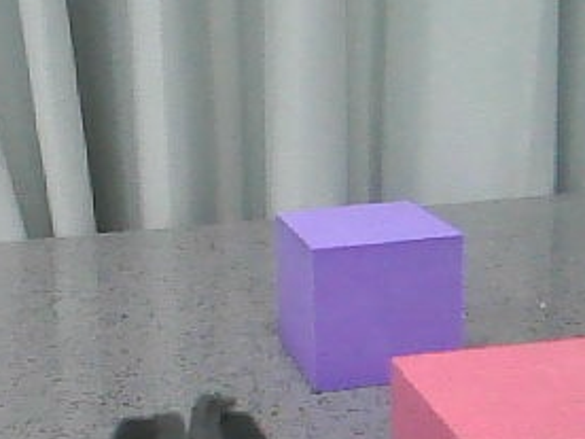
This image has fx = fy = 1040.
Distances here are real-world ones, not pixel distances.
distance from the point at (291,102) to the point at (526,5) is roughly 15.8cm
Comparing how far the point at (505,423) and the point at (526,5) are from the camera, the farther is the point at (526,5).
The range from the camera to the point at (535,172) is 71.0cm.
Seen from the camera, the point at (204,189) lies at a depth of 68.7cm.
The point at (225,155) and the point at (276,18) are 9.6cm apart.
